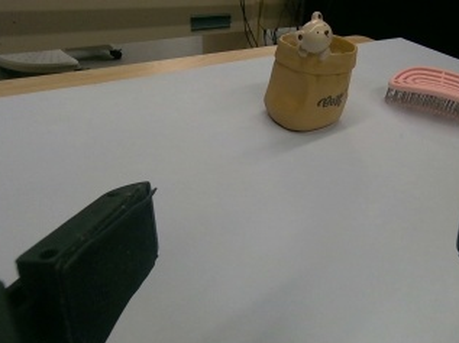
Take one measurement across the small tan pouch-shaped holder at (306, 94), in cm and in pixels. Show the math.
Physical span: about 7.6 cm
Edges: (272, 72), (348, 91)
Span in the image = sqrt((348 - 272)^2 + (91 - 72)^2) = 78 px
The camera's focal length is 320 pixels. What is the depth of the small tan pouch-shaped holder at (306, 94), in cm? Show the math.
Depth = focal length * physical span / span in the image = 320 * 7.6 / 78 = 31.2 cm
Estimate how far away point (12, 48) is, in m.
1.097
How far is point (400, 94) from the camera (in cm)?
39.3
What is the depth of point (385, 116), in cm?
36.6
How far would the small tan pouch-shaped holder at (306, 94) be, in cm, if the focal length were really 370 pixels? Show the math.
Depth = focal length * physical span / span in the image = 370 * 7.6 / 78 = 36.1 cm
